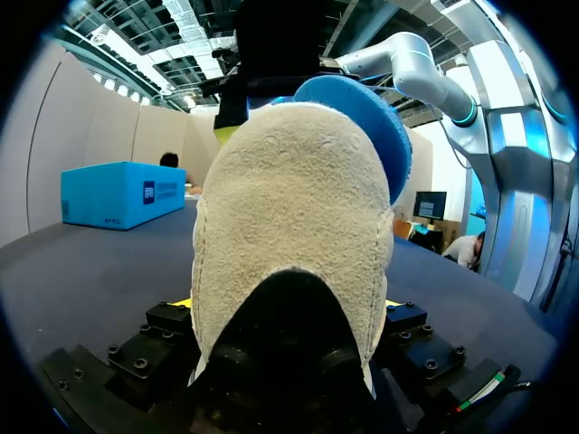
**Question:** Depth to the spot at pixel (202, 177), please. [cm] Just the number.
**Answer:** 224.2

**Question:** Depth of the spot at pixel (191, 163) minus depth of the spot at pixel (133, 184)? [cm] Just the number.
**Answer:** 190.1

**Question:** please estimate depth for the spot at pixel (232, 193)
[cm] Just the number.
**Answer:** 5.3

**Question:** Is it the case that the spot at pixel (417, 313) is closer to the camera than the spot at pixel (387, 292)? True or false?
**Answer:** True

